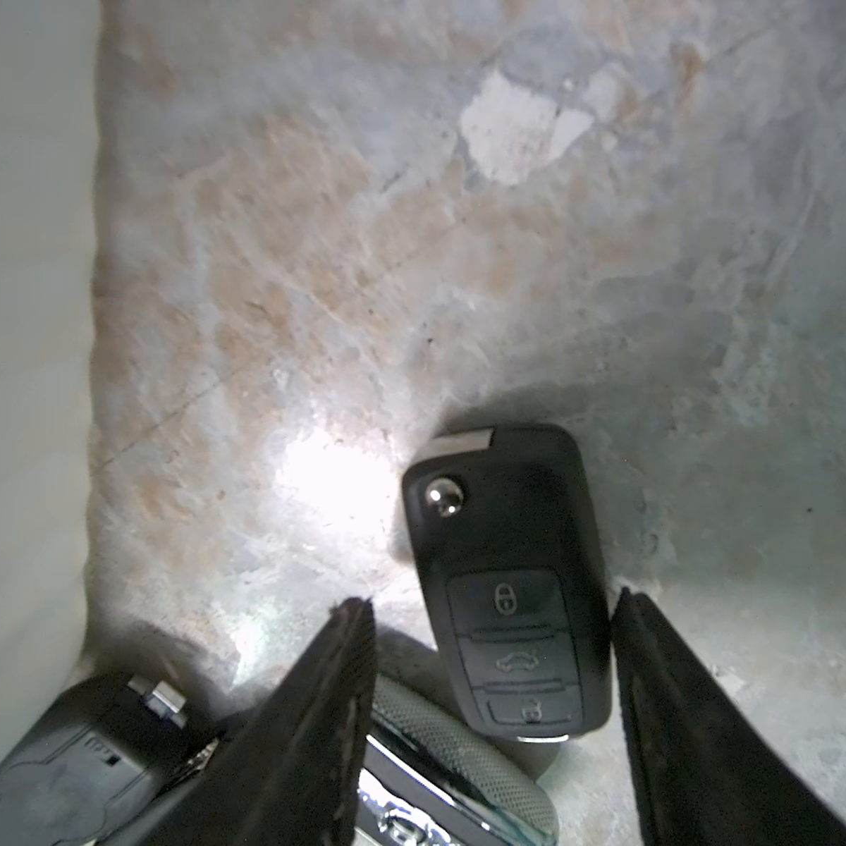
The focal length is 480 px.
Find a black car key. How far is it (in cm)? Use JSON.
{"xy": [495, 486], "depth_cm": 8.5}
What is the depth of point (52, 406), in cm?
9.5
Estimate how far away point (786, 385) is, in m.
0.091
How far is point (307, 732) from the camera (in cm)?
6.8
